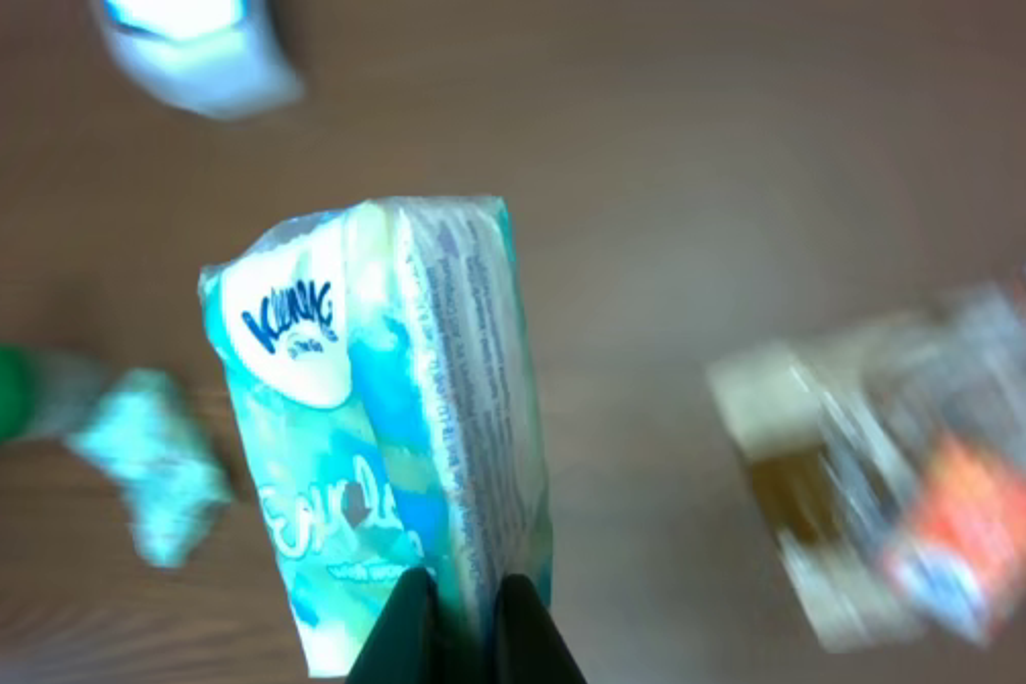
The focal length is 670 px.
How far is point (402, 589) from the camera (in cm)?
8.5
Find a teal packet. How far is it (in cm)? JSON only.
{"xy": [362, 309], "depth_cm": 8.1}
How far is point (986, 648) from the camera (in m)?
0.34
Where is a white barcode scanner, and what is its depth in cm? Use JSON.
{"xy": [194, 47], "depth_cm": 43.5}
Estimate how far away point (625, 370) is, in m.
0.40
